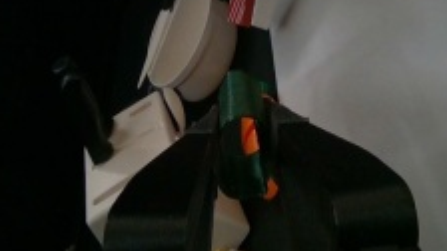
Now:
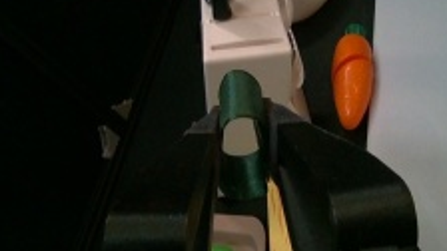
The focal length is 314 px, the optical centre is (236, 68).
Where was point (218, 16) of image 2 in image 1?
[99, 160]
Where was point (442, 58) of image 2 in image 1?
[339, 81]
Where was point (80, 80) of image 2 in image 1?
out of view
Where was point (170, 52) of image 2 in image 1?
hidden
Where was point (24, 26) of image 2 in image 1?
out of view
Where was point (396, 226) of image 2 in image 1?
on the gripper
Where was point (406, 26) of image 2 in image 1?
[303, 61]
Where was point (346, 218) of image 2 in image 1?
on the gripper
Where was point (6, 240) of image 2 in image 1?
out of view
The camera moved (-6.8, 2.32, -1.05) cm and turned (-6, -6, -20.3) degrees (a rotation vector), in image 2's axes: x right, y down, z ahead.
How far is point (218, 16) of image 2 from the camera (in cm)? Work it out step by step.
In image 1: (99, 160)
Lens distortion: small, but non-square pixels can throw off triangulation
Depth: about 24.4 cm
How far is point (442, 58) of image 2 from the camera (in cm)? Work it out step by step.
In image 1: (339, 81)
Lens distortion: small
Without the rotation = (339, 81) rotated by (6, 6, 20.3) degrees = (370, 91)
Disparity in x = 370 - 442 = -72 px
Pixels from centre = 370 - 236 = 134 px
Depth = (focal length * move right - pixels from centre * move ahead) / disparity = (314 * (-6.8) - 134 * (-1.05)) / (-72) = (-2135.2 - (-140.7)) / (-72) = -1994.5 / (-72) = 27.7 cm
